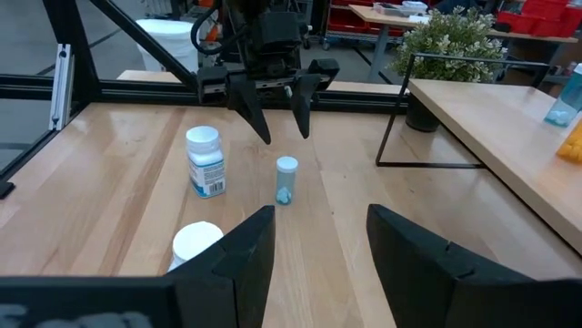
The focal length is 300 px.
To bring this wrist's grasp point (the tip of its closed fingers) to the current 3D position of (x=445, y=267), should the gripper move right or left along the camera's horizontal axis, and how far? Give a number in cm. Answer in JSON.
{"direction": "right", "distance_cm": 2.1}

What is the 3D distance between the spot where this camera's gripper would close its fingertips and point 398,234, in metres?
0.034

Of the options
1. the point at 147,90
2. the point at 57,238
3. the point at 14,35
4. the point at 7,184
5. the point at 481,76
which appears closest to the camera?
the point at 57,238

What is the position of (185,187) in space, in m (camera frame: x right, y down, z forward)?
(-0.145, 0.029, 0.401)

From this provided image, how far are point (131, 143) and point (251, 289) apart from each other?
1.566 feet

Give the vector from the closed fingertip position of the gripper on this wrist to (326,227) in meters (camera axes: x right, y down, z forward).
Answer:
(0.032, 0.058, 0.257)

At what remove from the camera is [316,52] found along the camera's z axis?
148.31 inches

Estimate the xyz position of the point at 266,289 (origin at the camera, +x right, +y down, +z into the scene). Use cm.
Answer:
(-0.8, 3.8, 9.0)

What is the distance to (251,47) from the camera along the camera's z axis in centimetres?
35.9

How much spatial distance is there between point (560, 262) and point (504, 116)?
0.196m

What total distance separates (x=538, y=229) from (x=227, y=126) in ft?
1.658

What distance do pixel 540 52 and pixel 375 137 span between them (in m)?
3.157

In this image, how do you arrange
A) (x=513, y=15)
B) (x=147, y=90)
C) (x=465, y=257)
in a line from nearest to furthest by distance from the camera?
(x=465, y=257), (x=147, y=90), (x=513, y=15)

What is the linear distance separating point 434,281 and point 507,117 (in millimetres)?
343

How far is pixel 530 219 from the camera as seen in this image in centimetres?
41.4

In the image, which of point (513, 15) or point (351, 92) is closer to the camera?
point (351, 92)

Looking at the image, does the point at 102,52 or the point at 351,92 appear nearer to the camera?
the point at 351,92

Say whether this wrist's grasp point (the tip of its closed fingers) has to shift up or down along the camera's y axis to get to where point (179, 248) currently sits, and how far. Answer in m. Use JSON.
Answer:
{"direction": "down", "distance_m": 0.045}

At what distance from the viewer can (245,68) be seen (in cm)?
36.8

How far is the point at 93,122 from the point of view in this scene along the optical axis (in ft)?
1.678

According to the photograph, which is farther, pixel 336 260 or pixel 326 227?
pixel 326 227

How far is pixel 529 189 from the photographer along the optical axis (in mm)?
219

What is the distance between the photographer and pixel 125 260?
30.3 cm

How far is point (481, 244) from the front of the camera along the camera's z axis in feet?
1.203

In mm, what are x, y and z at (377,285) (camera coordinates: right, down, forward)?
(89, 125, 307)

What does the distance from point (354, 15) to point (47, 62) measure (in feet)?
10.879

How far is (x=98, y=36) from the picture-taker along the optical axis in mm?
3371
